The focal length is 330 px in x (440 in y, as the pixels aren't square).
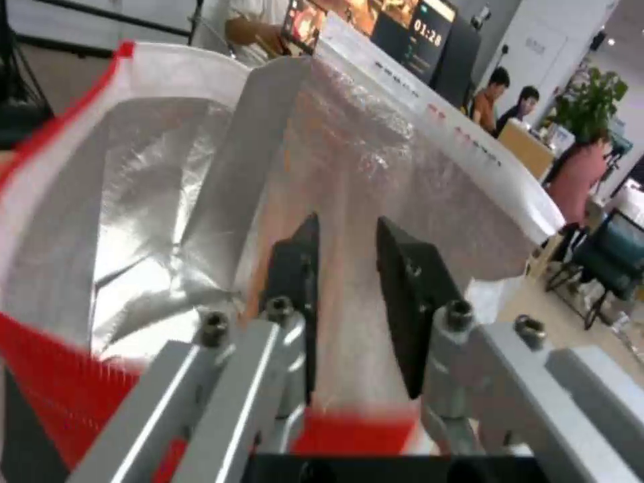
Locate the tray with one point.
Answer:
(349, 201)

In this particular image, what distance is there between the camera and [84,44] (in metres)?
2.372

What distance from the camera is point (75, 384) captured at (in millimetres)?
133

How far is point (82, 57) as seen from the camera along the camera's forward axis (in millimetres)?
2376

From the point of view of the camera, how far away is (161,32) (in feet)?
8.834

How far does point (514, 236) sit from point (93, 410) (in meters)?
0.257

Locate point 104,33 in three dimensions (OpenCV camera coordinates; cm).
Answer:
(-163.0, -119.3, 243.0)

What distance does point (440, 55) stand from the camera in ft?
4.363

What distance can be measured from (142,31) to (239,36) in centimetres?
151.2

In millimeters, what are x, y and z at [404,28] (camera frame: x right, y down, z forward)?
(330, -641, 1286)

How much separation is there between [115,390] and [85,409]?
0.063 feet

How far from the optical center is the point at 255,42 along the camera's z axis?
60.20 inches

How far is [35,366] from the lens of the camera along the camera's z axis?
133 millimetres

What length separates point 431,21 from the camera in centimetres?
128.7
